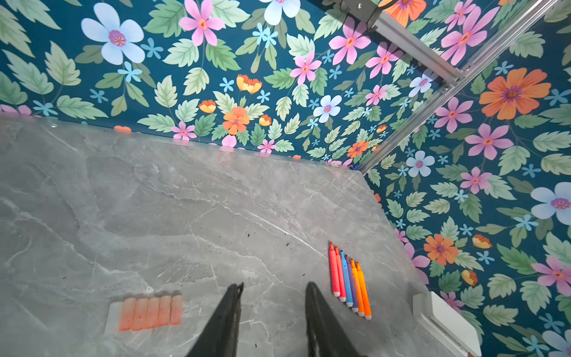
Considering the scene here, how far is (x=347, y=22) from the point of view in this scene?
42.9 cm

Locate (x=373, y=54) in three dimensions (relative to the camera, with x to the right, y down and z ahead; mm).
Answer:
(250, -295, 499)

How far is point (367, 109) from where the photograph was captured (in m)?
0.637

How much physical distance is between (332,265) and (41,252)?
20.66 inches

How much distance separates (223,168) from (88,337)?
14.22 inches

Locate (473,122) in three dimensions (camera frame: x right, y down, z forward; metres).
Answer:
(0.588, -0.162, 0.587)

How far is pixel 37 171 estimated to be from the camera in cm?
34.0

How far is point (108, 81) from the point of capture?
1.300ft

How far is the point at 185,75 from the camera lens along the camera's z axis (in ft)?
1.398

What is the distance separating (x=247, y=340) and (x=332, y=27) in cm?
59.2

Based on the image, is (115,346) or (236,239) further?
(236,239)

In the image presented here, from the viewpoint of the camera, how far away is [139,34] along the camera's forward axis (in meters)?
0.356

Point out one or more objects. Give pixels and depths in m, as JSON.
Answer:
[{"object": "bare pens", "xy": [348, 280], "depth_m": 0.474}, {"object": "loose caps", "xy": [150, 313], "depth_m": 0.292}]

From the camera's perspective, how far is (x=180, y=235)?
0.381 meters

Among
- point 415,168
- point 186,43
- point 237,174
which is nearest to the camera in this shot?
point 186,43

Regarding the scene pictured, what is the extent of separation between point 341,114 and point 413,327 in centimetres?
56.9

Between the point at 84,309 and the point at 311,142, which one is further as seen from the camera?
the point at 311,142

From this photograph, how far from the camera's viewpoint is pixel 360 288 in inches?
18.88
